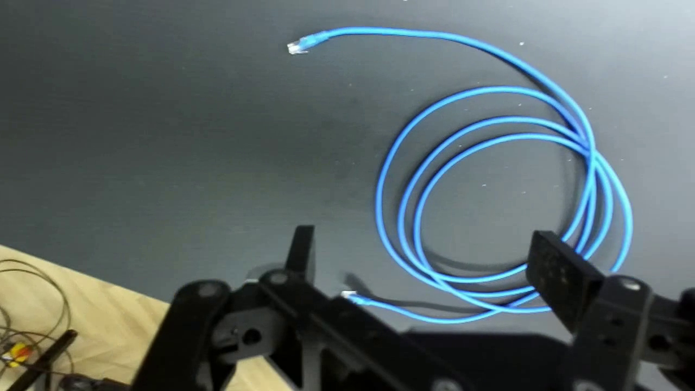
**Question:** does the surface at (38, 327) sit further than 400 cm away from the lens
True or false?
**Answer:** False

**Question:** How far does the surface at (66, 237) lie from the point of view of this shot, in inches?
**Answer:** The camera is 21.8 in from the surface at (66, 237).

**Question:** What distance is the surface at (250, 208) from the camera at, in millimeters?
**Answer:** About 505 mm.

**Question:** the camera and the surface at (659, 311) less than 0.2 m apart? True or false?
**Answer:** True

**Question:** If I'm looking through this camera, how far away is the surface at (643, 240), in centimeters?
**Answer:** Close to 47.2 cm.

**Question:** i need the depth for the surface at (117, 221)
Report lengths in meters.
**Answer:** 0.535 m, roughly.

